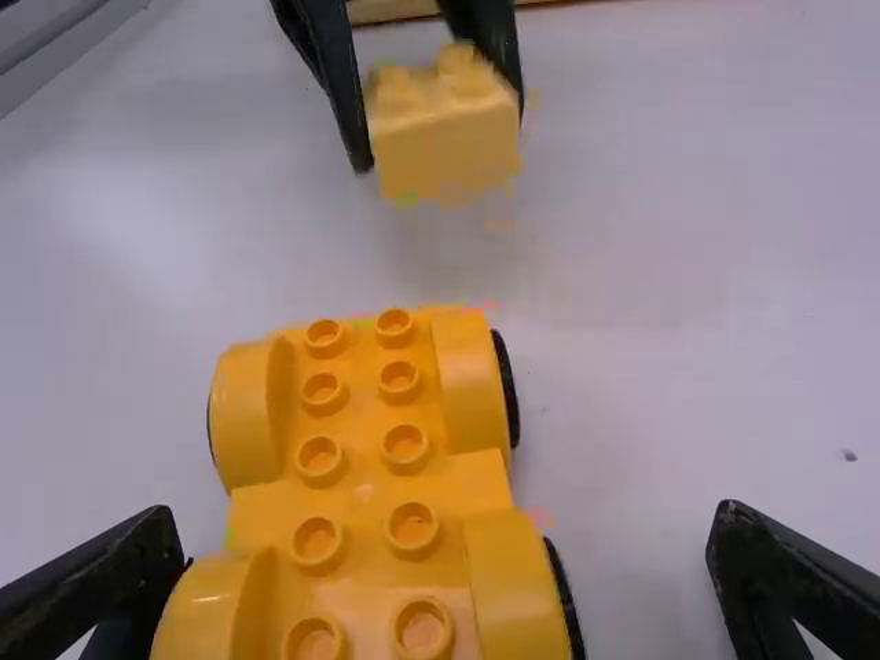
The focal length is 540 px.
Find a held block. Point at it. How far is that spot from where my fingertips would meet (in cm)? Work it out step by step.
Where the fingertips would meet: pixel (445, 534), depth ≈ 9.5 cm
Held block: pixel (443, 127), depth ≈ 11.8 cm
Ahead = object depth - fingertip depth = 11.8 - 9.5 = 2.3 cm
Right of the fingertips ≈ 0.0 cm
Down from the fingertips ≈ -8.1 cm
Total distance = √(ahead² + right² + down²) = √(2.3² + 0.0² + (-8.1)²) = 8.4 cm
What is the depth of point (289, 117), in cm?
26.6
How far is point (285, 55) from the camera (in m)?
0.328
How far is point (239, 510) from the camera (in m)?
0.097
